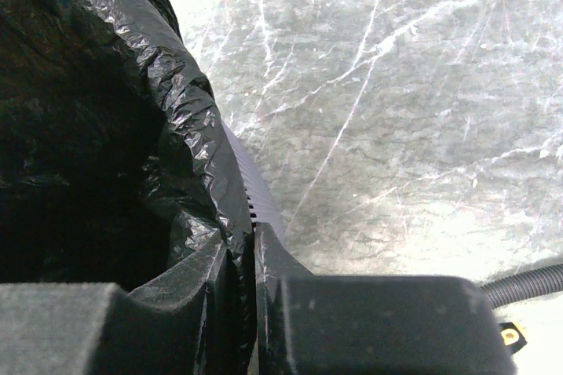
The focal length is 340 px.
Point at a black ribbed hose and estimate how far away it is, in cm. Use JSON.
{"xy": [560, 278], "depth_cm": 33.8}
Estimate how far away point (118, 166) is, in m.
0.233
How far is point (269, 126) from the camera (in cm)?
41.7
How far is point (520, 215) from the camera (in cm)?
36.2
